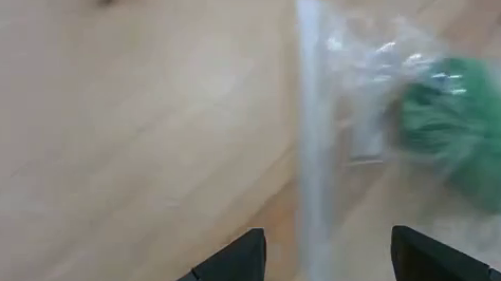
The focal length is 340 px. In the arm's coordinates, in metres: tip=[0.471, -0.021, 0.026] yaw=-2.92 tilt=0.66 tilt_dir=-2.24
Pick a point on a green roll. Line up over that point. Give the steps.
Green roll: at (470, 128)
Where the gripper would land: (284, 234)
Gap right in the picture ≈ 0.089 m
Gap up in the picture ≈ 0.048 m
Picture right, in the arm's axes = (cos(yaw), sin(yaw)) = (cos(-2.92), sin(-2.92)) = (-0.976, -0.220)
Picture up, in the arm's axes = (-sin(yaw), cos(yaw)) = (0.220, -0.976)
Move = gap right × picture right + gap up × picture up = 0.089 × (-0.976, -0.220) + 0.048 × (0.220, -0.976) = (-0.076, -0.066) m
Goal = tip + move = (0.471, -0.021) + (-0.076, -0.066) = (0.395, -0.087) m
Distance to move = √((-0.076)² + (-0.066)²) = 0.101 m
Lined up already (within 0.02 m)? 0.101 ≥ 0.02, so no
